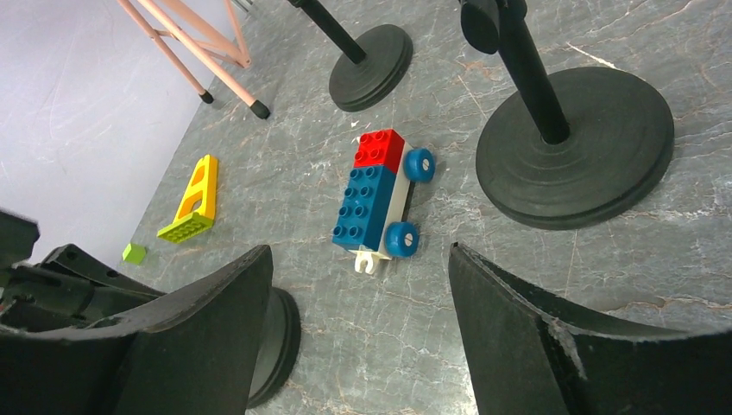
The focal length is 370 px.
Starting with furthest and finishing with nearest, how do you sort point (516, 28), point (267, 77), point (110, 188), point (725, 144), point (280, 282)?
point (110, 188)
point (267, 77)
point (280, 282)
point (725, 144)
point (516, 28)

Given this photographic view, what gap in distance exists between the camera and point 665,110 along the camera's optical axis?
20.7cm

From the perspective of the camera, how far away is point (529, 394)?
78 millimetres

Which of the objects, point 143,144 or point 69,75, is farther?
point 143,144

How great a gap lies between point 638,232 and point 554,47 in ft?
0.526

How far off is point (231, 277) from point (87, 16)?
824mm

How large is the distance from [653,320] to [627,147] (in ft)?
0.304

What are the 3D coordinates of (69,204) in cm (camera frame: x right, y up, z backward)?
(-55.0, 0.8, -68.9)

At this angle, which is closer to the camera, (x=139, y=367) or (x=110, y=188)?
(x=139, y=367)

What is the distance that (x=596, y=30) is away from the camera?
10.59 inches

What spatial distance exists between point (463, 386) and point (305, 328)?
0.151 m

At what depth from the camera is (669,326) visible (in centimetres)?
18.0

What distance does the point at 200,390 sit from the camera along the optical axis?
0.083 metres

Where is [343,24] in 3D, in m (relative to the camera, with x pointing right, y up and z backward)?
(-0.028, 0.255, -0.515)

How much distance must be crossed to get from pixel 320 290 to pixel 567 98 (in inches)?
9.56

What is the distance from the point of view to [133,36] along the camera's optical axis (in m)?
0.726

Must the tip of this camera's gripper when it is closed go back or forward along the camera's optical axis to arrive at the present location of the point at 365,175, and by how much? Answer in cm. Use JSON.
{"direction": "forward", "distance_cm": 13.3}

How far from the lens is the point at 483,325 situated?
0.351ft

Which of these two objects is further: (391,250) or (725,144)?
(391,250)

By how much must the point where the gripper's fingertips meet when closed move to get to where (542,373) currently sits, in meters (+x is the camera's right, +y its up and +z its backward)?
(0.037, -0.016, 0.077)

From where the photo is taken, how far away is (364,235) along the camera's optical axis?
265mm

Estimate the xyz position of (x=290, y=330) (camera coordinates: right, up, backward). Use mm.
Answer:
(-64, -105, -322)

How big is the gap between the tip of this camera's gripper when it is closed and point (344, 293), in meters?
0.177

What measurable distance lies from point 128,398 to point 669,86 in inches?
11.61

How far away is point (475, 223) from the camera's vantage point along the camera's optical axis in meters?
0.267

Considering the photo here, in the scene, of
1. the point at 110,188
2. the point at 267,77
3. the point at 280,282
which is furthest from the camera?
the point at 110,188

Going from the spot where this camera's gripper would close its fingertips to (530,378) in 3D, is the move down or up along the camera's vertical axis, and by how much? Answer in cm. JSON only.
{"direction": "down", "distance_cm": 1.9}
